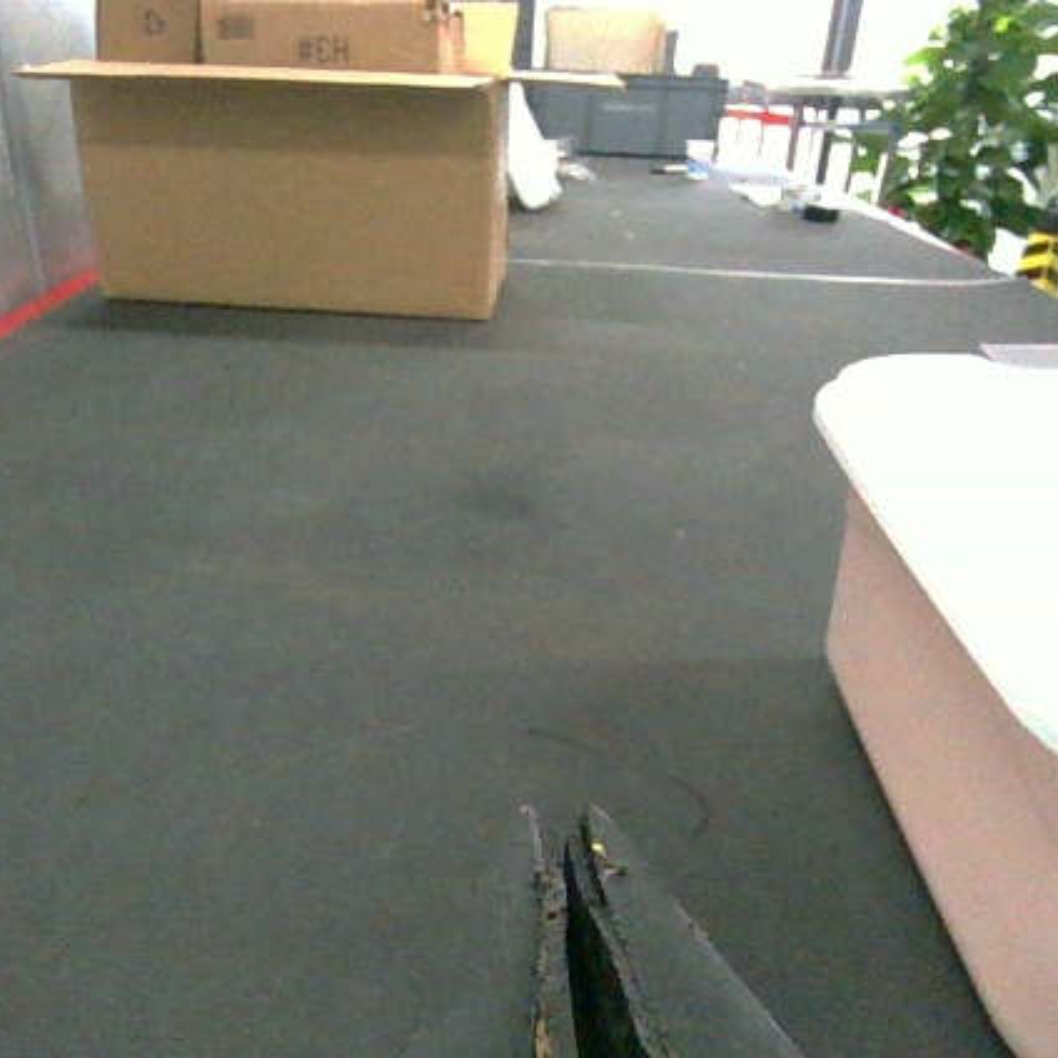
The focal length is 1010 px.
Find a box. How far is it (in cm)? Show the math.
Pixel: (313, 43)
Edges: (203, 37), (462, 37)
Apparent span = 462 − 203 = 259 px
Real span ≈ 27.3 cm
Depth = focal length × real span ÷ apparent span = 1010 × 27.3 ÷ 259 = 106.5 cm
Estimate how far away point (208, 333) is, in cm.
106.6
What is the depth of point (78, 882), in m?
0.390
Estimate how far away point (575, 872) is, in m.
0.088
